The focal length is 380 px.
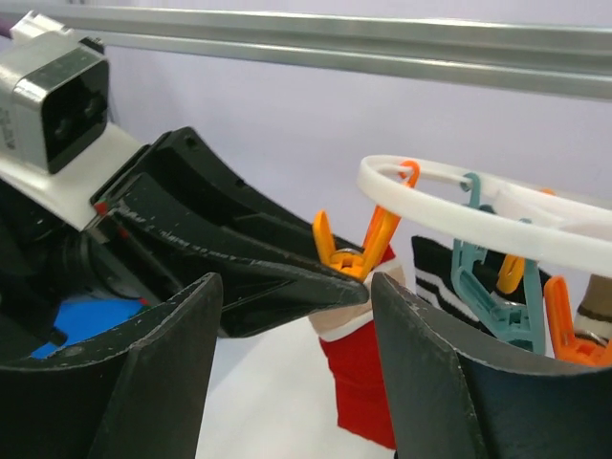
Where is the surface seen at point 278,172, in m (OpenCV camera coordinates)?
(-0.050, -0.112, 0.697)

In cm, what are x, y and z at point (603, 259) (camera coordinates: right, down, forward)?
(10.9, 1.0, 13.6)

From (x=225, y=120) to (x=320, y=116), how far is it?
20.6cm

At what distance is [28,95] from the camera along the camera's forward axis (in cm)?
12.8

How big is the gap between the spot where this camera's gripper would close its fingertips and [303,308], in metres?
0.047

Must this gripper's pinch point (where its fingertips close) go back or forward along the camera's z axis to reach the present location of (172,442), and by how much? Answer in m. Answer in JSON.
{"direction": "back", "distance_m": 0.056}

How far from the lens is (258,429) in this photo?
0.515 m

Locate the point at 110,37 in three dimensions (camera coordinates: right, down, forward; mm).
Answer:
(-172, -172, 326)

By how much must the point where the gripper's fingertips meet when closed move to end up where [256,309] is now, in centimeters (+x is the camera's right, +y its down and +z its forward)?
(-2.2, 2.0, 4.5)

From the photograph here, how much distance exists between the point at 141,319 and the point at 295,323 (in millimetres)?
605

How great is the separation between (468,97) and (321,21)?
0.331m

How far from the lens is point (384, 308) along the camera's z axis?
0.128 meters

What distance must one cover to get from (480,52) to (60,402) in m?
0.221

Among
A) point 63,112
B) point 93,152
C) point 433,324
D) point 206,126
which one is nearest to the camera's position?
point 433,324

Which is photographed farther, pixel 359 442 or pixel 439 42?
pixel 359 442

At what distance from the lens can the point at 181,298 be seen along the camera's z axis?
0.115 metres

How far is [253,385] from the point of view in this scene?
0.573 metres

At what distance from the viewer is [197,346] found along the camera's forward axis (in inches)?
4.43

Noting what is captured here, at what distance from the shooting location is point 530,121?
46.0cm

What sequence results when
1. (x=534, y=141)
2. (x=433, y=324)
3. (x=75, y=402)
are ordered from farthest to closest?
(x=534, y=141)
(x=433, y=324)
(x=75, y=402)

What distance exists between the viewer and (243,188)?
0.651 ft

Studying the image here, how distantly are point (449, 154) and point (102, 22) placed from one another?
0.437 metres

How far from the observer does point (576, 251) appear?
0.139 metres

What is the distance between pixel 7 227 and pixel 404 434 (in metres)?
0.222

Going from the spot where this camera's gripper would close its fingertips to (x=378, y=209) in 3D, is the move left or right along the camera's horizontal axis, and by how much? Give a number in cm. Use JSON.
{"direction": "right", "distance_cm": 3.7}

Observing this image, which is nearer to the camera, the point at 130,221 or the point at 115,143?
the point at 130,221

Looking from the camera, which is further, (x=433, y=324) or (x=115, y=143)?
(x=115, y=143)
